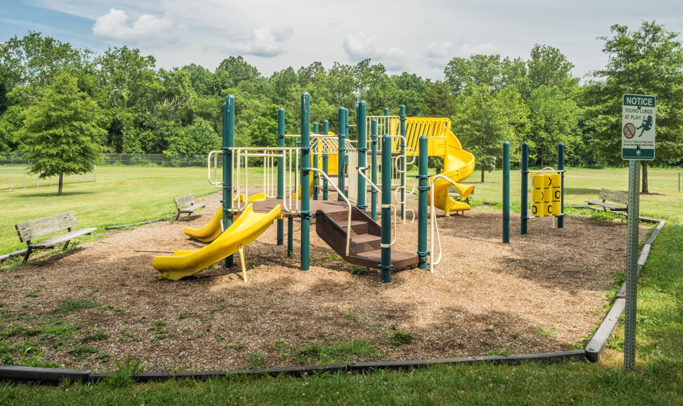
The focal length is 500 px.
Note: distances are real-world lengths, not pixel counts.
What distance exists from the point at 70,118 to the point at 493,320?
23.7 metres

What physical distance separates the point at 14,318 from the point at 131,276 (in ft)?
6.42

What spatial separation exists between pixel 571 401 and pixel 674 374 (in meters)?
1.07

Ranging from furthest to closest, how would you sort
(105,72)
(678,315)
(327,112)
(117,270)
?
(105,72), (327,112), (117,270), (678,315)

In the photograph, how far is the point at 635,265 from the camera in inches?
159

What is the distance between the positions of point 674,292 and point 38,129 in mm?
25328

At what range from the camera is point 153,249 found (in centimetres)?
949

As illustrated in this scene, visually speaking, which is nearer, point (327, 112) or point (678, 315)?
point (678, 315)

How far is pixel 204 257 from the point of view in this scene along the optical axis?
7203mm

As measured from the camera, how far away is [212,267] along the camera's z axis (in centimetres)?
820

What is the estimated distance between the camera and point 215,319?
5.61 m

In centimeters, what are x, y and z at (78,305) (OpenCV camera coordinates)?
(-317, 124, 601)

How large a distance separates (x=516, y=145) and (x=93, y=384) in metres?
38.2

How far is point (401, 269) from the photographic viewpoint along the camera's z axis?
794 centimetres

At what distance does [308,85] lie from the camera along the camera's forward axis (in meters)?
65.6

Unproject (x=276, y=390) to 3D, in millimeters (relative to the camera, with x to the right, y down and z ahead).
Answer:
(-494, 1421, 3783)

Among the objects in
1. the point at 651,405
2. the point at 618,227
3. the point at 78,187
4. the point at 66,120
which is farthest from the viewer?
the point at 78,187

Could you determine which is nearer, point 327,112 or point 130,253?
point 130,253

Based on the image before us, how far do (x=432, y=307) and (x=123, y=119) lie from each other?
6302 cm

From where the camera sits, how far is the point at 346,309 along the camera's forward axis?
5.92 metres

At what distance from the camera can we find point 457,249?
9664 millimetres

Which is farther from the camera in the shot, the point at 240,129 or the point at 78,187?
the point at 240,129

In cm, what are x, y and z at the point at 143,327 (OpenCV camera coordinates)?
(-211, 133, 533)
